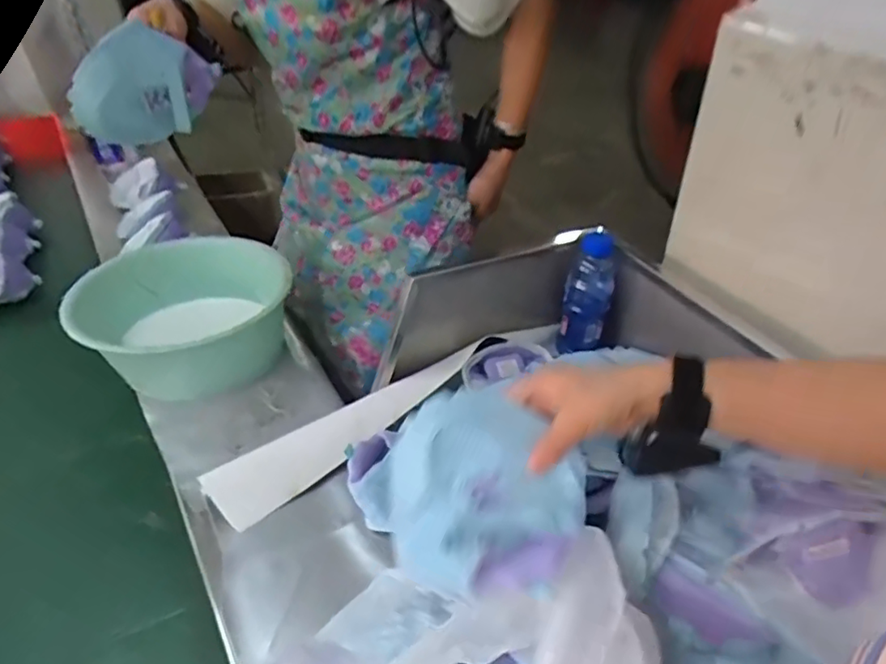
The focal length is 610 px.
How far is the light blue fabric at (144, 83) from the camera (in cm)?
76.0
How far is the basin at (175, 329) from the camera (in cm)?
92.9
